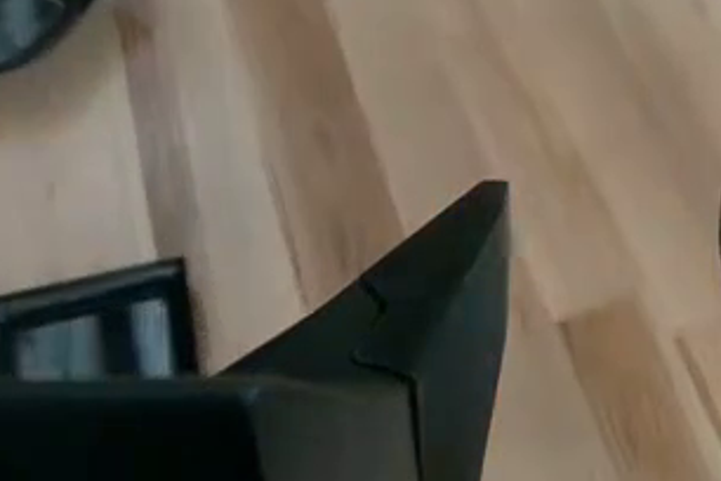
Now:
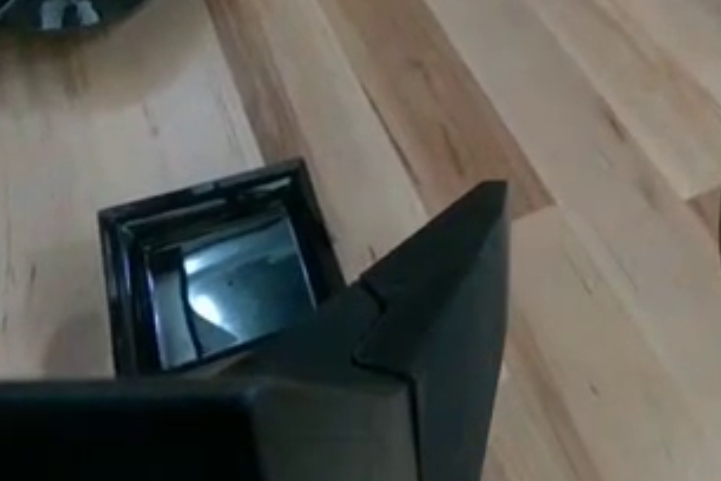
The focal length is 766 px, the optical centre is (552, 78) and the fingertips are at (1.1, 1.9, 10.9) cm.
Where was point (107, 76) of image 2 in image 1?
[7, 116]
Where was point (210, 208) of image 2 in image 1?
[89, 298]
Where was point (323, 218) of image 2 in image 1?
[202, 315]
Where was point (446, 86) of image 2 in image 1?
[348, 163]
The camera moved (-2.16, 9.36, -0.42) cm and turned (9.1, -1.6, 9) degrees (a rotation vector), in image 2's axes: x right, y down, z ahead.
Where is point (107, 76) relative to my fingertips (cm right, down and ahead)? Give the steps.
In image 1: (7, 116)
Lens distortion: small
With the camera's turn undone = (7, 116) rotated by (-9.1, 1.6, -9) degrees = (45, 323)
Shift in y = 323 - 76 = 247 px
Pixels from centre = 323 - 78 = 245 px
Depth = (focal length * move down - pixels from centre * move ahead) / shift = (766 * 9.36 - 245 * (-0.42)) / 247 = (7169.76 - (-102.9)) / 247 = 7272.66 / 247 = 29.4 cm
Right of the camera: about -17.3 cm
Down from the camera: about -0.1 cm
Offset = (right, down, depth) - fingertips = (-17.3, -0.1, 29.4) - (1.1, 1.9, 10.9) = (-18.4, -2.0, 18.5) cm
Between the fingers? no
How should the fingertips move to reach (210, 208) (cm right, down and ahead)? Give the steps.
In image 1: (89, 298)
Lens distortion: small
With the camera's turn undone = (89, 298) rotated by (-9.1, 1.6, -9) degrees = (139, 506)
Shift in y = 506 - 208 = 298 px
Pixels from centre = 506 - 78 = 428 px
Depth = (focal length * move down - pixels from centre * move ahead) / shift = (766 * 9.36 - 428 * (-0.42)) / 298 = (7169.76 - (-179.76)) / 298 = 7349.52 / 298 = 24.7 cm
Right of the camera = (x - centre x) * depth / focal length = (210 - 552) * 24.7 / 766 = -11.0 cm
Down from the camera = (y - centre y) * depth / focal length = (208 - 78) * 24.7 / 766 = 4.2 cm
Offset = (right, down, depth) - fingertips = (-11.0, 4.2, 24.7) - (1.1, 1.9, 10.9) = (-12.1, 2.3, 13.8) cm
Between the fingers? no
